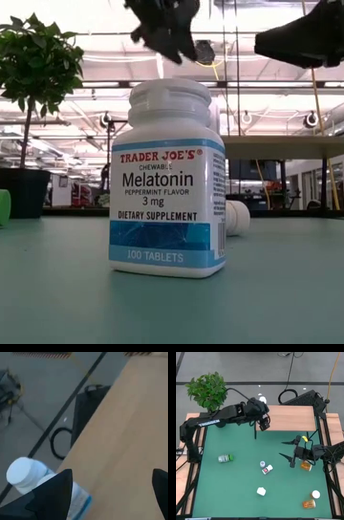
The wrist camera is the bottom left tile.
Q1. My fingers need to get to the blue label at (84, 507). Left or right, up or down, forward or back, by how much each? Answer in cm. Return JSON. Count right and up and forward as positive.
A1. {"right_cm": -3.0, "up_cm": -10.7, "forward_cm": 10.1}

